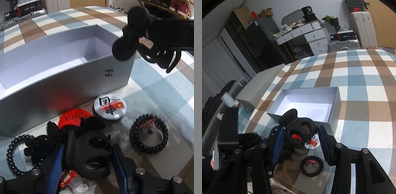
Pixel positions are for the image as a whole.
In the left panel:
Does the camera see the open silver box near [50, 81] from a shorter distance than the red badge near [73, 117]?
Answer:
yes
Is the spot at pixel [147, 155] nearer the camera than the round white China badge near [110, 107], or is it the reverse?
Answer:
spot at pixel [147, 155]
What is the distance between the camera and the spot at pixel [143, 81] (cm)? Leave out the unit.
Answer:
20.1
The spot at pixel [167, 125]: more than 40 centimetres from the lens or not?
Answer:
no
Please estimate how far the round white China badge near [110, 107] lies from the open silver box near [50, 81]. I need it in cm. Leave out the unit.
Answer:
7.9
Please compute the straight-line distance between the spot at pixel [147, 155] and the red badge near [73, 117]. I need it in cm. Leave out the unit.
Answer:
9.8
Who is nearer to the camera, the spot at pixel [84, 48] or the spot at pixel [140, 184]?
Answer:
spot at pixel [140, 184]
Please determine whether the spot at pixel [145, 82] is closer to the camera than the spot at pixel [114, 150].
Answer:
no
